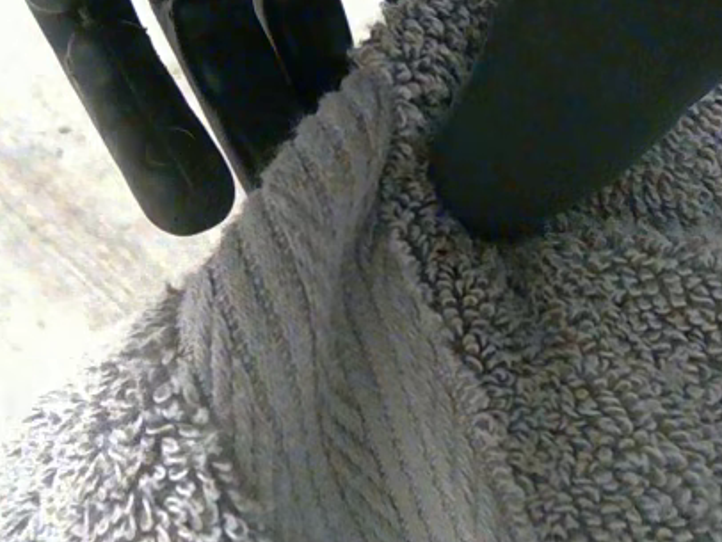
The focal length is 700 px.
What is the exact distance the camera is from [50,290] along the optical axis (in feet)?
2.13

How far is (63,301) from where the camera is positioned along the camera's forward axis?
65.4 centimetres

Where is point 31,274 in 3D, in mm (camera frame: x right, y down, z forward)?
(-301, 3, 643)

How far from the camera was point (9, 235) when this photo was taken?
638 mm

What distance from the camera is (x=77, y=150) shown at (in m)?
0.67

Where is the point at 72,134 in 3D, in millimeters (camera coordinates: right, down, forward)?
(-278, -132, 668)

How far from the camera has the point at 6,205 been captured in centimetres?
63.8

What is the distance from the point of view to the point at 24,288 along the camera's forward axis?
640mm

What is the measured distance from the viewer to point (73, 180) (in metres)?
0.67

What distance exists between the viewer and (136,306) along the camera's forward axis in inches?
26.92
